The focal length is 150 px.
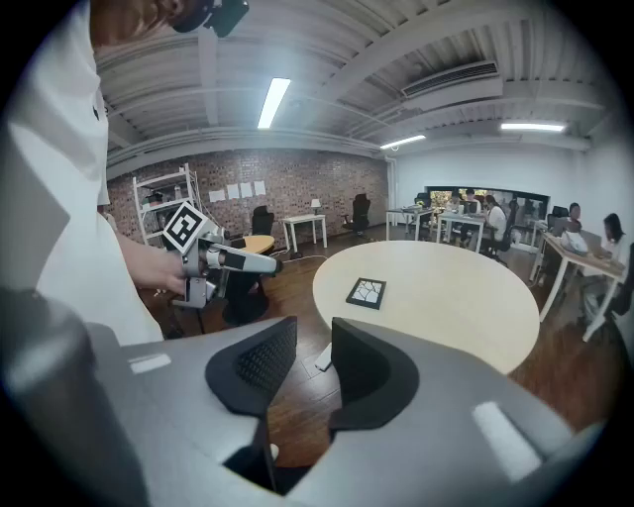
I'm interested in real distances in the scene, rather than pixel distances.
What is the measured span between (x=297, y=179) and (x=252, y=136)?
110.2 centimetres

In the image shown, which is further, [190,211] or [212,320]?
[212,320]

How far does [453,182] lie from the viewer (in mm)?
2486

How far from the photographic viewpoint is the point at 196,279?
0.18 meters

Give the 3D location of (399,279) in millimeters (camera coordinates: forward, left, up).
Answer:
(491, -285, -100)

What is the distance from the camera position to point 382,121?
187.5 centimetres

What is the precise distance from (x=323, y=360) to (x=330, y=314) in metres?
0.55

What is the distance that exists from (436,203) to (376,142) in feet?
7.04

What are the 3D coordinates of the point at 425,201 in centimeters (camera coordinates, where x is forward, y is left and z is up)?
(300.6, -248.4, 116.8)

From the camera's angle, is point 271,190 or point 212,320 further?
point 271,190

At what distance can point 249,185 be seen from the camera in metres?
2.24

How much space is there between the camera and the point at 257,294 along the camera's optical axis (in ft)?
4.64

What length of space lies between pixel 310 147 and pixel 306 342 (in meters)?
3.14

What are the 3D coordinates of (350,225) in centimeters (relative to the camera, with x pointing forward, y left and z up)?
(300.9, -63.3, 53.4)

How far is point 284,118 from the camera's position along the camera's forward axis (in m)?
1.91

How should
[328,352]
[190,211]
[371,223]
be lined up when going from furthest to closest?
[371,223] > [328,352] > [190,211]

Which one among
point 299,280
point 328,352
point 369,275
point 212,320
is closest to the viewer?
point 369,275

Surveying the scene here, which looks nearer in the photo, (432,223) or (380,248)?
(380,248)

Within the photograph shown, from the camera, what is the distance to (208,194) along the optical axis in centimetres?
193.9

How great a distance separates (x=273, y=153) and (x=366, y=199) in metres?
1.94

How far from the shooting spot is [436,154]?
2.57 meters

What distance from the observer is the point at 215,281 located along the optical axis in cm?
19.6

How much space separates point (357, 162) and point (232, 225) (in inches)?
124.18
